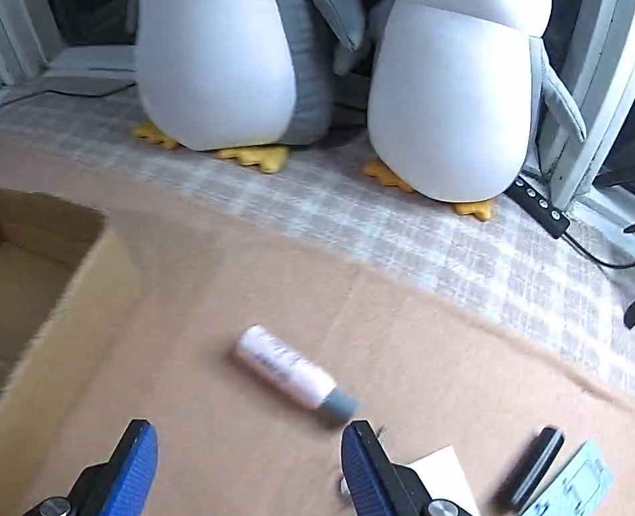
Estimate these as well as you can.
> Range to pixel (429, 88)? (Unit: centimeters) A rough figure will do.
The depth is 24 cm.
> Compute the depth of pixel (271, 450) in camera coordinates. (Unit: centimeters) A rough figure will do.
I'd estimate 19 cm.
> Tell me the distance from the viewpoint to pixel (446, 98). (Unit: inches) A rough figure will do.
Somewhere near 9 in.
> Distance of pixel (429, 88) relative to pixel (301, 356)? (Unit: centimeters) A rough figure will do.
About 18 cm, straight-line.
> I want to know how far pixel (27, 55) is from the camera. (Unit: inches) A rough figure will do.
Around 18 in.
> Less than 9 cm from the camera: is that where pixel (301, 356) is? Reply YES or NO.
NO
